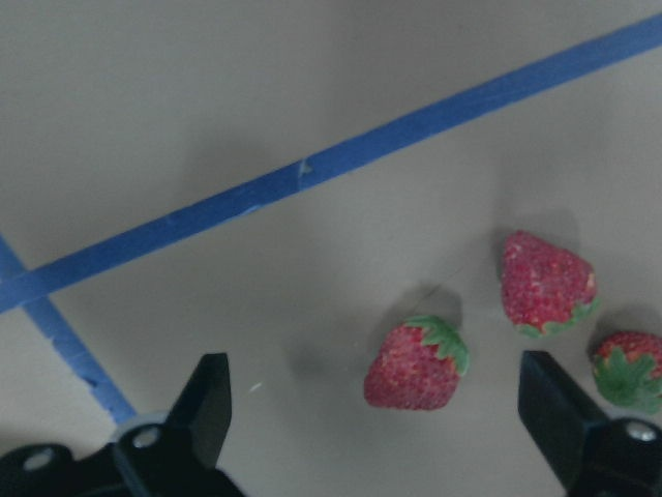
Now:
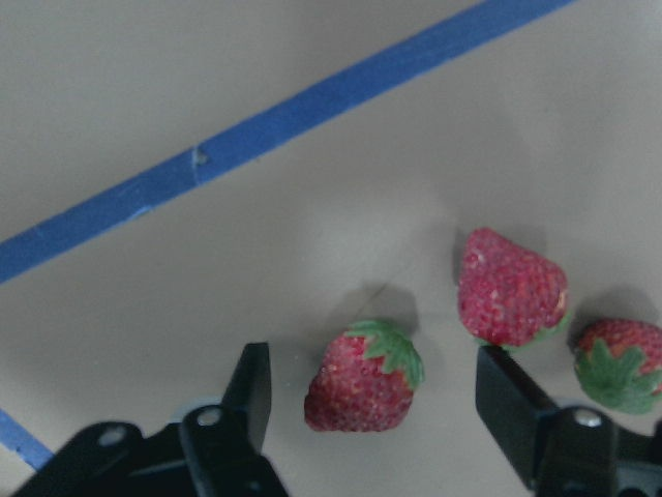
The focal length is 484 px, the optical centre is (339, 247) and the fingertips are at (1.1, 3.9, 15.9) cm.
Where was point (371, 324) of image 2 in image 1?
[427, 318]
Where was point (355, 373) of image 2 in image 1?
[413, 357]
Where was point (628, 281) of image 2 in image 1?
[642, 299]
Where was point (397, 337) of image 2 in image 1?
[449, 329]
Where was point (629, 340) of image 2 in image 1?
[642, 348]
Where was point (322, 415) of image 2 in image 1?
[381, 392]
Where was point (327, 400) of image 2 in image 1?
[386, 379]
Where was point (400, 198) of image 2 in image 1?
[460, 212]
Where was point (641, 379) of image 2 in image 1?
[651, 382]
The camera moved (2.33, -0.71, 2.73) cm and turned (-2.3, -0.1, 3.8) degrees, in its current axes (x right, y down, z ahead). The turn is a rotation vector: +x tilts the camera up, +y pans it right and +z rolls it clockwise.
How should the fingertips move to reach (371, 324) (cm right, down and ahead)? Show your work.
In image 1: (427, 318)
Lens distortion: small
With the camera's turn undone = (427, 318) rotated by (2.3, 0.1, -3.8) degrees = (431, 292)
Shift in x = 431 - 371 = 60 px
Pixels from centre = 431 - 339 = 92 px
Depth = (focal length × move right - pixels from centre × move ahead) / shift = (484 × 2.33 - 92 × 2.73) / 60 = (1127.72 - 251.16) / 60 = 876.56 / 60 = 14.6 cm
Right of the camera = (x - centre x) × depth / focal length = (371 - 339) × 14.6 / 484 = 1.0 cm
Down from the camera = (y - centre y) × depth / focal length = (324 - 247) × 14.6 / 484 = 2.3 cm
From the fingertips = (right, down, depth) - fingertips = (1.0, 2.3, 14.6) - (1.1, 3.9, 15.9) = (-0.1, -1.6, -1.3) cm
Between the fingers? maybe
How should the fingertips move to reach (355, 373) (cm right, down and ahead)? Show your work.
In image 1: (413, 357)
Lens distortion: small
With the camera's turn undone = (413, 357) rotated by (2.3, 0.1, -3.8) degrees = (420, 332)
Shift in x = 420 - 355 = 65 px
Pixels from centre = 420 - 339 = 81 px
Depth = (focal length × move right - pixels from centre × move ahead) / shift = (484 × 2.33 - 81 × 2.73) / 65 = (1127.72 - 221.13) / 65 = 906.59 / 65 = 13.9 cm
Right of the camera = (x - centre x) × depth / focal length = (355 - 339) × 13.9 / 484 = 0.5 cm
Down from the camera = (y - centre y) × depth / focal length = (373 - 247) × 13.9 / 484 = 3.6 cm
From the fingertips = (right, down, depth) - fingertips = (0.5, 3.6, 13.9) - (1.1, 3.9, 15.9) = (-0.6, -0.3, -2.0) cm
Between the fingers? yes
